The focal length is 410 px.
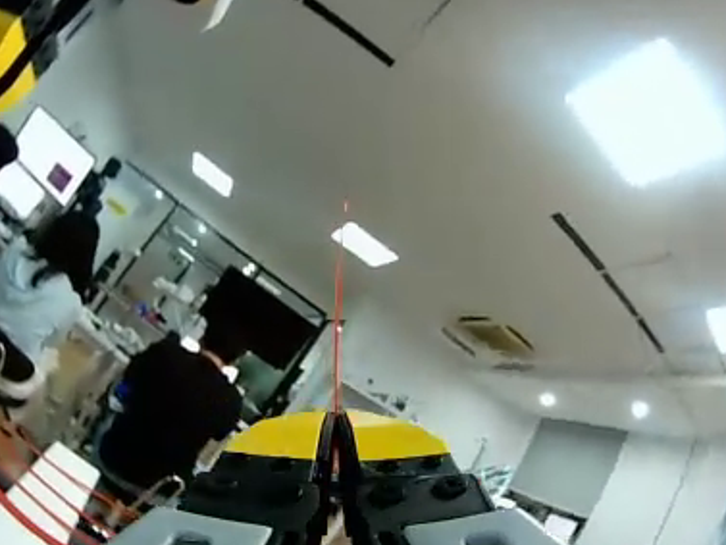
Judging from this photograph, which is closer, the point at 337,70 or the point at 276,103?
the point at 337,70

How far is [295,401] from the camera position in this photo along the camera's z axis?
4.829 metres

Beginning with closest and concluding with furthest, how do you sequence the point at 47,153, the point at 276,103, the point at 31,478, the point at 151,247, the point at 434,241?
the point at 31,478 → the point at 47,153 → the point at 276,103 → the point at 434,241 → the point at 151,247

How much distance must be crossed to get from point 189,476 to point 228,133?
3.090m

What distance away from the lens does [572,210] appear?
2088mm

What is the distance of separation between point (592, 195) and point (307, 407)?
396.4cm

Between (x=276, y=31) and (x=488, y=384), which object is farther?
(x=488, y=384)

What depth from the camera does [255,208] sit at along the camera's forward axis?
4.692m

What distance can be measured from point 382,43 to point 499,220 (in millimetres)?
1351

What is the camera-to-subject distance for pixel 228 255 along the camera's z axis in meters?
5.682

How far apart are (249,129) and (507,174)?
2189 millimetres

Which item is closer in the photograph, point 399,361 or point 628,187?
point 628,187

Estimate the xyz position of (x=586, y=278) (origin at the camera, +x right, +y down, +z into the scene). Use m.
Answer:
(1.542, 0.069, 2.504)

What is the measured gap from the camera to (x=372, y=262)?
4.207 metres

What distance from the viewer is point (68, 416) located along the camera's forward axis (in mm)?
1555

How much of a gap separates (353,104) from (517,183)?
108.9 centimetres

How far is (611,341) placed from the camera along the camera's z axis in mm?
2972

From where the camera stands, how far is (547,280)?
2784mm

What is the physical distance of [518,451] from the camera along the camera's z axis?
17.609ft

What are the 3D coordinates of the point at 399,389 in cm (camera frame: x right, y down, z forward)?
(47.3, 149.5, 500.9)

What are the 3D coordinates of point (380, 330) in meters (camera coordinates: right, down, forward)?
(0.222, 0.734, 5.129)

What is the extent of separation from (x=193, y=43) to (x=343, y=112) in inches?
52.81

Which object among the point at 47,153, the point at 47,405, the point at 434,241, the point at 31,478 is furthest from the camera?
the point at 434,241
